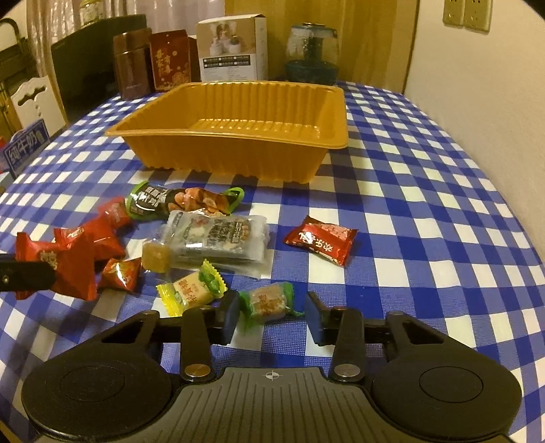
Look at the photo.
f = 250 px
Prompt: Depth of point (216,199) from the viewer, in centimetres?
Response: 22.2

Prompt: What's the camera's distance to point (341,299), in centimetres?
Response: 17.3

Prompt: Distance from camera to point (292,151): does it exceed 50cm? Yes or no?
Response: No.

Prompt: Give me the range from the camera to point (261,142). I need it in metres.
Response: 0.222

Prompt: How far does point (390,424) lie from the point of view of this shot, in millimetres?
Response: 37

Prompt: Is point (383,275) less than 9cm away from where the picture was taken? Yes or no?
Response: No.

